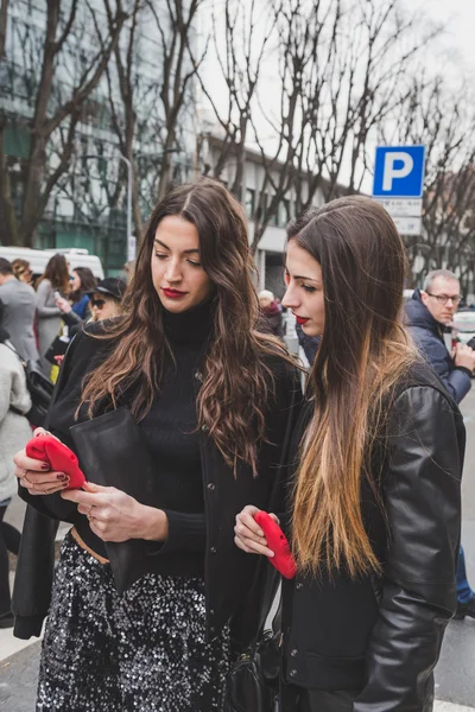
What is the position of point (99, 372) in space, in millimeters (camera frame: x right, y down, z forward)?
(-368, 43, 2008)

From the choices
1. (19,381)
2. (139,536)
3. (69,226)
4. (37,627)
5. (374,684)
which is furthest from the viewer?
(69,226)

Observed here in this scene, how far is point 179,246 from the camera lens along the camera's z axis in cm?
195

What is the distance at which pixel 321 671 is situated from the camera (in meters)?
1.54

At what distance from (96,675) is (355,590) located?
77cm

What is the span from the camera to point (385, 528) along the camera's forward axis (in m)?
1.55

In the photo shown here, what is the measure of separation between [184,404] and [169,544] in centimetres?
37

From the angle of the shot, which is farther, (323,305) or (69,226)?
(69,226)

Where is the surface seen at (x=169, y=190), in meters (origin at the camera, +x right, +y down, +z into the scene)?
(-0.19, -0.46, 2.09)

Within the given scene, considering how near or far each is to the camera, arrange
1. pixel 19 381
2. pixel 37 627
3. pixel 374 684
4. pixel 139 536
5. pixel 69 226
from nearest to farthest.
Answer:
1. pixel 374 684
2. pixel 139 536
3. pixel 37 627
4. pixel 19 381
5. pixel 69 226

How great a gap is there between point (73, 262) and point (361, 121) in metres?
10.4

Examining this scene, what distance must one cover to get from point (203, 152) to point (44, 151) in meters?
20.0

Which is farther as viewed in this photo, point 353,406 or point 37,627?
point 37,627

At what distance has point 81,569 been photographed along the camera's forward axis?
6.36ft

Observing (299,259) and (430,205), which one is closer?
(299,259)

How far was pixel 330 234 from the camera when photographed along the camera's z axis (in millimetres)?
1586

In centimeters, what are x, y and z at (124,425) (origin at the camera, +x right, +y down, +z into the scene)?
(-28, 17, 188)

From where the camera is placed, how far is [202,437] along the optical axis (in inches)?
73.9

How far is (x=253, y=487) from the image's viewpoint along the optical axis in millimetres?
1920

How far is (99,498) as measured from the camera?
5.57 ft

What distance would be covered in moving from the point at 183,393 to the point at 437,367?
101 inches

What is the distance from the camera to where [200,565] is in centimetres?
192

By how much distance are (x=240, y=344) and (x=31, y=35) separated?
87.2 ft
